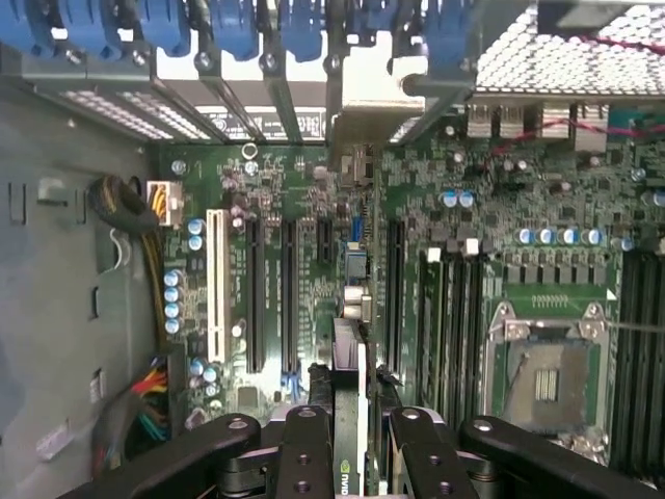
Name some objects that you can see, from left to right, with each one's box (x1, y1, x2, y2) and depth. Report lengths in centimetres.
- blue plastic clip: [58, 0, 123, 61]; 11.3 cm
- blue plastic clip: [137, 0, 191, 57]; 11.3 cm
- blue capacitor: [164, 303, 180, 319]; 23.2 cm
- blue capacitor: [164, 287, 180, 303]; 23.1 cm
- blue capacitor: [165, 318, 181, 335]; 23.3 cm
- blue capacitor: [187, 218, 205, 236]; 23.1 cm
- blue capacitor: [188, 236, 204, 252]; 23.1 cm
- blue capacitor: [189, 359, 205, 376]; 23.6 cm
- white PCI slot: [206, 210, 231, 363]; 22.9 cm
- blue plastic clip: [209, 0, 259, 61]; 11.4 cm
- black RAM slot: [246, 219, 265, 373]; 23.0 cm
- blue plastic clip: [280, 0, 323, 62]; 11.5 cm
- black PCIe slot: [281, 220, 298, 374]; 23.9 cm
- black RAM slot: [316, 219, 334, 264]; 23.1 cm
- black PCIe slot: [385, 220, 405, 373]; 23.4 cm
- blue plastic clip: [423, 0, 471, 70]; 11.4 cm
- blue capacitor: [440, 190, 458, 208]; 23.0 cm
- blue capacitor: [458, 191, 475, 208]; 23.0 cm
- blue capacitor: [538, 229, 555, 244]; 23.4 cm

